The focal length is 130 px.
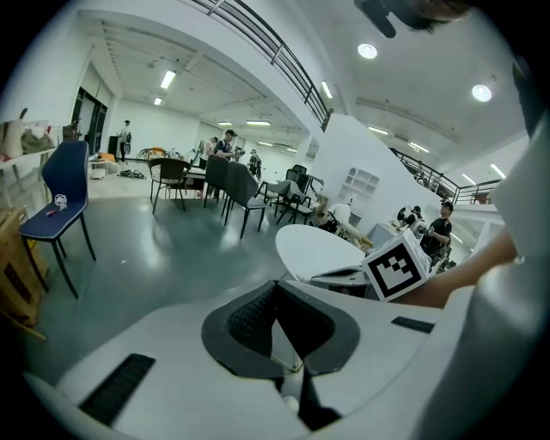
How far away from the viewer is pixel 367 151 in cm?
346.8

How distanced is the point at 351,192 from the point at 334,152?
61.19 inches

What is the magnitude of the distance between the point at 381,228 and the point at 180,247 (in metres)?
2.63

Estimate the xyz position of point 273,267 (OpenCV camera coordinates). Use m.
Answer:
(-0.010, 0.543, 1.305)

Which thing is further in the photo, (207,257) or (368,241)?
(207,257)

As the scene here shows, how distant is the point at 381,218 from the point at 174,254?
491.2 cm

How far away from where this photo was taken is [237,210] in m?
2.35

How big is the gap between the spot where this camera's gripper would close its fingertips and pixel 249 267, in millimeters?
1194

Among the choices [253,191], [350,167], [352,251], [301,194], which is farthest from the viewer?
[350,167]

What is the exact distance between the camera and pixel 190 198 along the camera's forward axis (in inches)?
82.80

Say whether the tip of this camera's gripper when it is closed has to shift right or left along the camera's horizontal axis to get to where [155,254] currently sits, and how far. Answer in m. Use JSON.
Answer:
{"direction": "left", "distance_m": 1.019}

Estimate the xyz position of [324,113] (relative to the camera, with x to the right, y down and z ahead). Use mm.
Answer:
(1930, -3967, 4098)

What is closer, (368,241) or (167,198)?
(368,241)

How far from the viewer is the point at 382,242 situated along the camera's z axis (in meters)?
1.47

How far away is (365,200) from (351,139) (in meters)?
2.17

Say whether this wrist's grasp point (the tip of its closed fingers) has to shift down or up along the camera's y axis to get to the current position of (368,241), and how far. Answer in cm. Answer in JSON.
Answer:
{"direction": "down", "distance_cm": 12.9}

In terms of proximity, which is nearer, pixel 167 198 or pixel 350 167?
pixel 167 198

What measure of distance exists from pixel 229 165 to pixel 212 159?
41.2 cm

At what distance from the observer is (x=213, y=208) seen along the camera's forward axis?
6.780 ft

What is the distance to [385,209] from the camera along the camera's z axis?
3335mm

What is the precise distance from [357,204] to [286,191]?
2861 millimetres

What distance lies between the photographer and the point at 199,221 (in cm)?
158.0

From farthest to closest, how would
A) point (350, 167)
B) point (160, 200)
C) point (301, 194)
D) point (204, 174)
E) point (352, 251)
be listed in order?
1. point (350, 167)
2. point (301, 194)
3. point (204, 174)
4. point (160, 200)
5. point (352, 251)

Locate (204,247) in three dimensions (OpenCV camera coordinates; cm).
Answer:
(-71.2, 31.5, 120.3)

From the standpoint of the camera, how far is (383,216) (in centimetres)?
337.5

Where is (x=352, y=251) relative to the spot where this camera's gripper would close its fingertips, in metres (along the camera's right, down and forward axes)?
(0.392, 0.128, 0.486)

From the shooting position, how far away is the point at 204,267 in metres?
0.98
